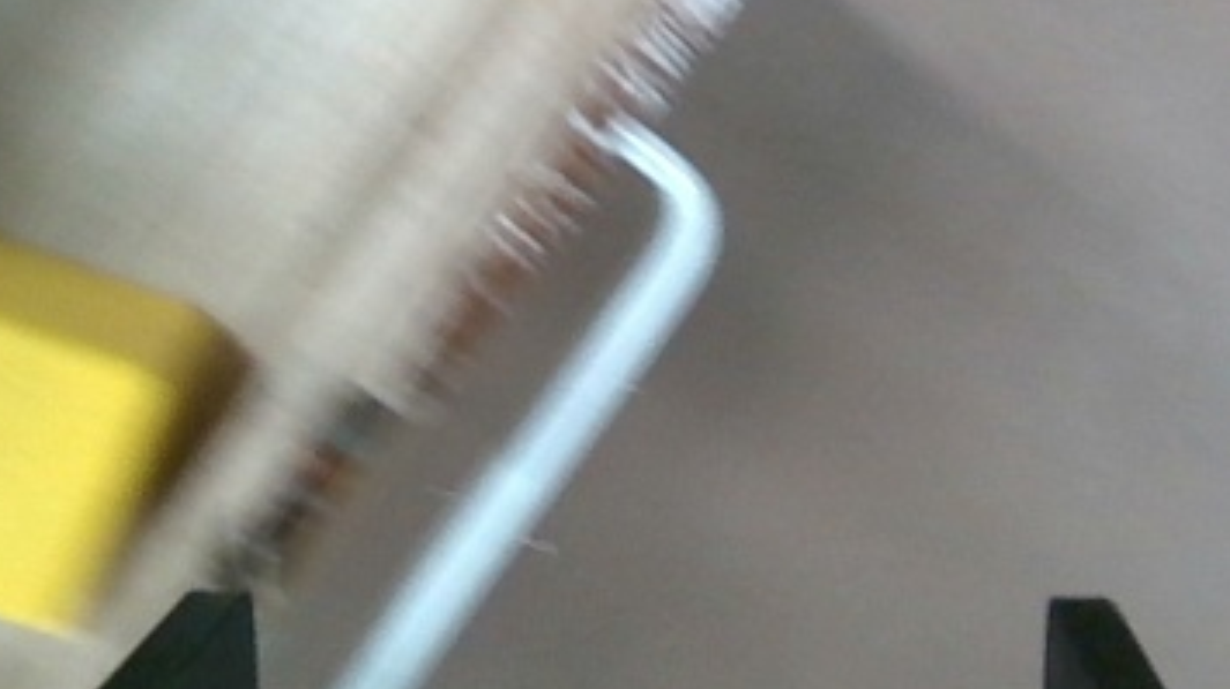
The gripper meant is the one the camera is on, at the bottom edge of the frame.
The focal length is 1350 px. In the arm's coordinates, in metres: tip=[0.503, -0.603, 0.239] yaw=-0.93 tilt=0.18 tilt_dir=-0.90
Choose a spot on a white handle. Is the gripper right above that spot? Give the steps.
White handle: pixel (649, 302)
Where the gripper would land: (552, 303)
Error right in the image ≈ 0.030 m
Error up in the image ≈ -0.002 m
Image right, in the arm's axes = (cos(yaw), sin(yaw)) = (cos(-0.93), sin(-0.93)) = (0.598, -0.802)
Image up, in the arm's axes = (-sin(yaw), cos(yaw)) = (0.802, 0.598)
Move = error right × image right + error up × image up = 0.030 × (0.598, -0.802) + (-0.002) × (0.802, 0.598) = (0.016, -0.025) m
Target = tip + move = (0.503, -0.603) + (0.016, -0.025) = (0.519, -0.628) m
Length of the move = √(0.016² + (-0.025)²) = 0.030 m
Lined up (within 0.02 m)? 0.030 ≥ 0.02, so no
